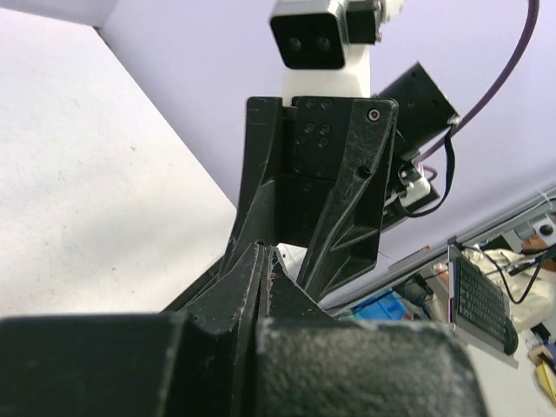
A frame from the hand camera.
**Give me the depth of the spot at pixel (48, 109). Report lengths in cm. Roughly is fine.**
I'd say 65 centimeters.

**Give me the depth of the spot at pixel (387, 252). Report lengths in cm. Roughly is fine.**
I'd say 87 centimeters.

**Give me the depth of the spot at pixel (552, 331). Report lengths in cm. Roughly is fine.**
I'd say 253 centimeters.

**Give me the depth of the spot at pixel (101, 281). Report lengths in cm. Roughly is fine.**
I'd say 54 centimeters.

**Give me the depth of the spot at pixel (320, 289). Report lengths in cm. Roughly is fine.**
I'd say 18 centimeters.

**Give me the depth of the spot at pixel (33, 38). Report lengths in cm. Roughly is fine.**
I'd say 72 centimeters.

